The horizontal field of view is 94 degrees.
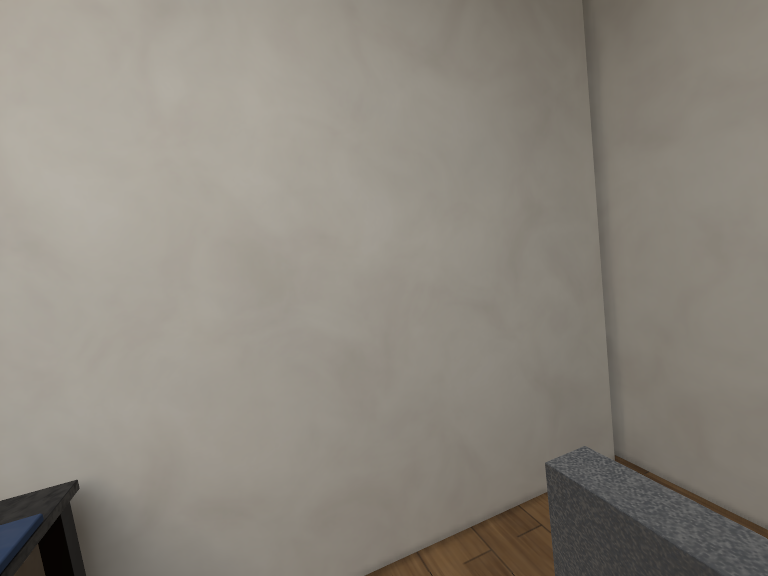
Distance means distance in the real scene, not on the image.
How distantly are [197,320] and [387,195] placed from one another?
84.2cm

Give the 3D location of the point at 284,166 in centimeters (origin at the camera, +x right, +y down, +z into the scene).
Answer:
(-36.1, -44.1, 130.7)

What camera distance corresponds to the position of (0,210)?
1030mm

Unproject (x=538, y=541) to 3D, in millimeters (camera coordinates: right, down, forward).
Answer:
(664, 1089, 1547)

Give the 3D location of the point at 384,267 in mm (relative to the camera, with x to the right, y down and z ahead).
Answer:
(2, -83, 1464)

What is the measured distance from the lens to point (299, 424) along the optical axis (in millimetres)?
1365

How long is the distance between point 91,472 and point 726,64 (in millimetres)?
2646

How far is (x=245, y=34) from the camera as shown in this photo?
4.077ft

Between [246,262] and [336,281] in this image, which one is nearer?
[246,262]

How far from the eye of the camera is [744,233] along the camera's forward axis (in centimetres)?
138.9

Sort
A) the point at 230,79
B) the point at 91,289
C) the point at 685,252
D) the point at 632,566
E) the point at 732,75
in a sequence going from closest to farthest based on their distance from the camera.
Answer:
the point at 632,566
the point at 91,289
the point at 230,79
the point at 732,75
the point at 685,252

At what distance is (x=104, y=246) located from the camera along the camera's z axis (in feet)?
3.68

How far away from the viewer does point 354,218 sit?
141.0 centimetres

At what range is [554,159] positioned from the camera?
1.76 m

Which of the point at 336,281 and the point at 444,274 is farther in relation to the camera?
the point at 444,274

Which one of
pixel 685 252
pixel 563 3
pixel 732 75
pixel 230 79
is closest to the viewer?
pixel 230 79

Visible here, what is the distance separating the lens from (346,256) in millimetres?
1405

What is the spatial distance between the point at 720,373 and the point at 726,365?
46 millimetres

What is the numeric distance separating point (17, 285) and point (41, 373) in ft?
0.88

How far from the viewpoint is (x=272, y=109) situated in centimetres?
128.4

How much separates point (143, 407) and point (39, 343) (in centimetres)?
34.6

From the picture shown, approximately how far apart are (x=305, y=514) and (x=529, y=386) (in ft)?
3.78

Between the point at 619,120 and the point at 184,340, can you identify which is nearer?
the point at 184,340
